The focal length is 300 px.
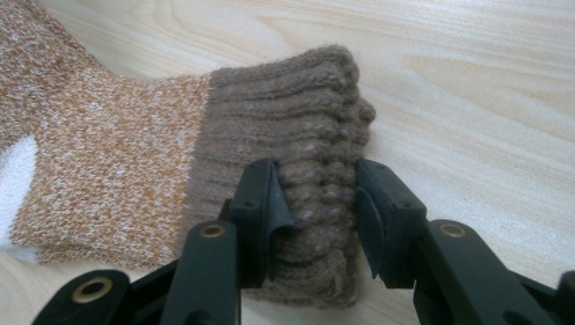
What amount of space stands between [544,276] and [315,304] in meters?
0.082

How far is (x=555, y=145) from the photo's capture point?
0.366 ft

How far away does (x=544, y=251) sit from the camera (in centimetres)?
10.3

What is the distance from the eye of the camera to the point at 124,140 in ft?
0.470

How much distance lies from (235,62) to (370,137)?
0.284 ft

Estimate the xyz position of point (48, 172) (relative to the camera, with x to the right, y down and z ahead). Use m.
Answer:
(-0.123, 0.005, 0.150)

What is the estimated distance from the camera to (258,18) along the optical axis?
170 mm

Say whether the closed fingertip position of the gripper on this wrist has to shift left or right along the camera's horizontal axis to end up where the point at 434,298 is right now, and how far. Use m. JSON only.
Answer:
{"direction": "right", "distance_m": 0.023}

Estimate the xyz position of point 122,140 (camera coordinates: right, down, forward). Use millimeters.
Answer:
(-80, -11, 143)

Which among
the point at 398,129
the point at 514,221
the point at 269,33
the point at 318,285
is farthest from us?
the point at 269,33

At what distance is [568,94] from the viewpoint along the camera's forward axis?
11.6cm

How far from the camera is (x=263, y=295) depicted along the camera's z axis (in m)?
0.093

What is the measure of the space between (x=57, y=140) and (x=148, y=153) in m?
0.072

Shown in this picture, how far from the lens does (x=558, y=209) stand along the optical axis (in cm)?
10.6

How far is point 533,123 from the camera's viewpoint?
11.6 cm

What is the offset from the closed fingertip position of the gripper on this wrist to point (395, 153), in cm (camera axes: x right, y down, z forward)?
(3.8, -1.0, 1.4)

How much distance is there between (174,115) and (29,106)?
0.359 feet

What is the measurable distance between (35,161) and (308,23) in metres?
0.167

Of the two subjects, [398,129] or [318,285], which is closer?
[318,285]

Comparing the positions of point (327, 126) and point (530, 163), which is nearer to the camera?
point (327, 126)

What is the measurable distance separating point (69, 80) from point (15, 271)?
0.113 meters

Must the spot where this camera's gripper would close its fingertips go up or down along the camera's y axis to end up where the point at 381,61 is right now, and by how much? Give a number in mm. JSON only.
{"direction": "up", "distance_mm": 55}

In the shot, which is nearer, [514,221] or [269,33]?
[514,221]

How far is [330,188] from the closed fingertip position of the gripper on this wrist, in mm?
25

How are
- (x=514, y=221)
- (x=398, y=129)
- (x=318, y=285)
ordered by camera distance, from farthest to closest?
(x=398, y=129)
(x=514, y=221)
(x=318, y=285)

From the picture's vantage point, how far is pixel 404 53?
0.457ft

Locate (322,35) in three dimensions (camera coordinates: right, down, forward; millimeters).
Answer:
(18, -66, 155)
